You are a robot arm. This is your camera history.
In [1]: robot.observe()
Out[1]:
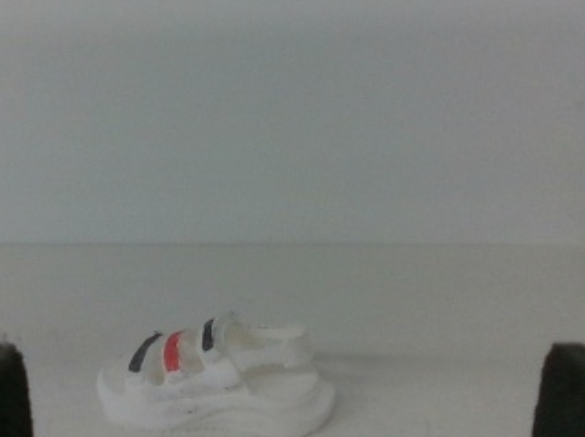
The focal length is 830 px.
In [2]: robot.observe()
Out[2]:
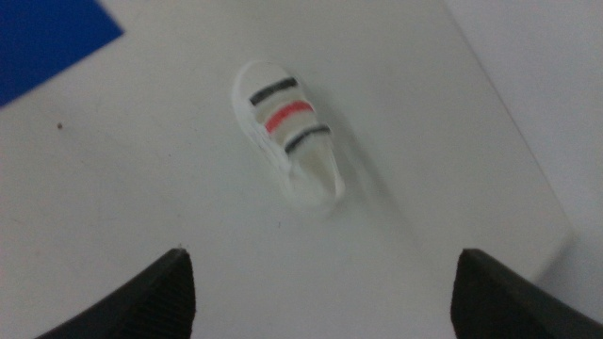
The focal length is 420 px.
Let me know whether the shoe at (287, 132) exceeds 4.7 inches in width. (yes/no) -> no
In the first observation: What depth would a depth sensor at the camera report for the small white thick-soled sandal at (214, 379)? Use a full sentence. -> Relative to the camera, the small white thick-soled sandal at (214, 379) sits at a depth of 17.0 inches.
